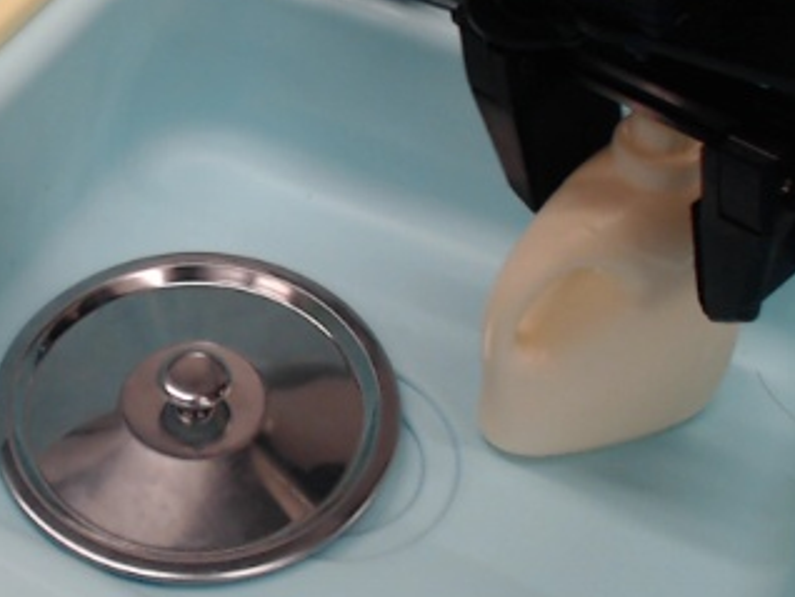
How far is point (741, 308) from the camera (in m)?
0.288
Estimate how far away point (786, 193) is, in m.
0.264
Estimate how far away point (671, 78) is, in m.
0.282
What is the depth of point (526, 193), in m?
0.329
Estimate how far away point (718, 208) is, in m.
0.273
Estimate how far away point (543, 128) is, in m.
0.320
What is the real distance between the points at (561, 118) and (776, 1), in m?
0.066
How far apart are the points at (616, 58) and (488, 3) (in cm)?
2.9
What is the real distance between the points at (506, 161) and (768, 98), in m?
0.073
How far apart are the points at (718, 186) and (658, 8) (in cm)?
3.4
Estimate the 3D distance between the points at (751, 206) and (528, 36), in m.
0.059
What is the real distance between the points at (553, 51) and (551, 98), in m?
0.016
